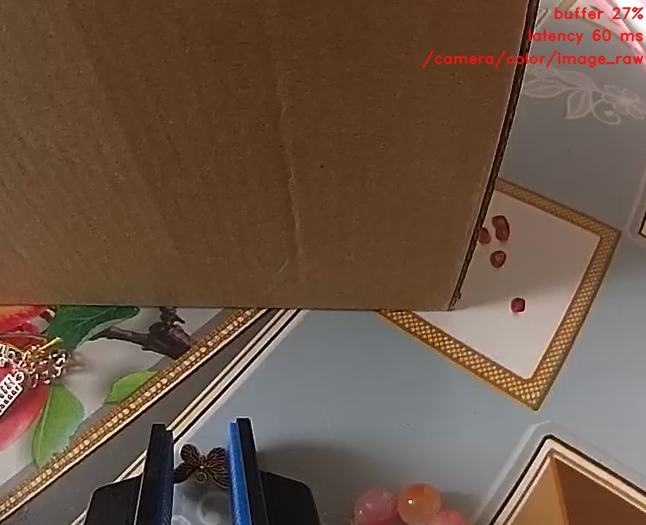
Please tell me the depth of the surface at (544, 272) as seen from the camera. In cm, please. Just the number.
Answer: 15
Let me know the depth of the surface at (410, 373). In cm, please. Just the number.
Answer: 14
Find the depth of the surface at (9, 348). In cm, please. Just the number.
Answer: 14
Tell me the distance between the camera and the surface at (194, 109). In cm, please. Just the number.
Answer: 9
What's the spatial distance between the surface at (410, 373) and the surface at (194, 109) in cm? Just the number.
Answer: 9
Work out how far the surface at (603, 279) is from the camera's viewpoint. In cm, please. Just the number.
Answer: 15
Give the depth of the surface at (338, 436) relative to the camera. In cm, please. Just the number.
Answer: 13
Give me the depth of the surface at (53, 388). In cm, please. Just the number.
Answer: 13
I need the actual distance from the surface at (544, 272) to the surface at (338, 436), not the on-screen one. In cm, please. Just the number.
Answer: 8
